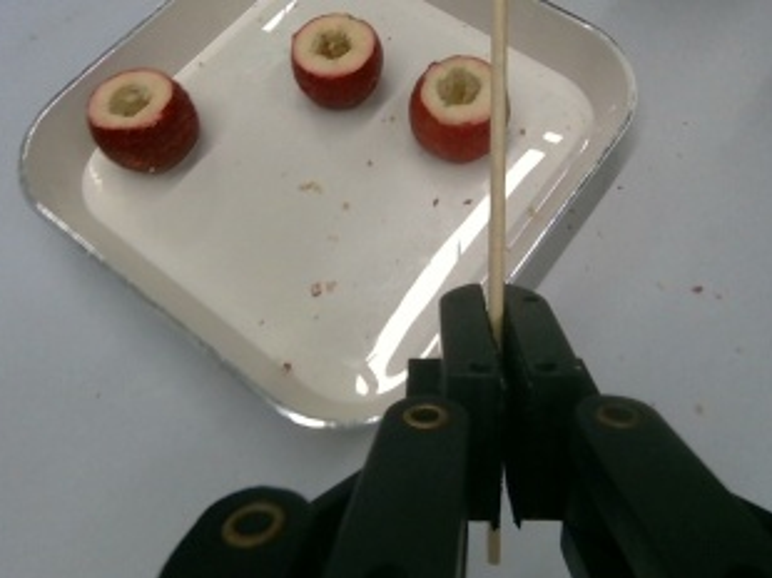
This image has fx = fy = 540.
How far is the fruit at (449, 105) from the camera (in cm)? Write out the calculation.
True size: about 3.0 cm
Endpoints: (449, 58), (449, 160)
Apparent size = 160 - 58 = 102 px
Depth = focal length * true size / apparent size = 540 * 3.0 / 102 = 15.9 cm
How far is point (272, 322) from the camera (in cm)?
15.8
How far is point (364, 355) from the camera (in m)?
0.154
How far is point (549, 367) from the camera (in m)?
0.078
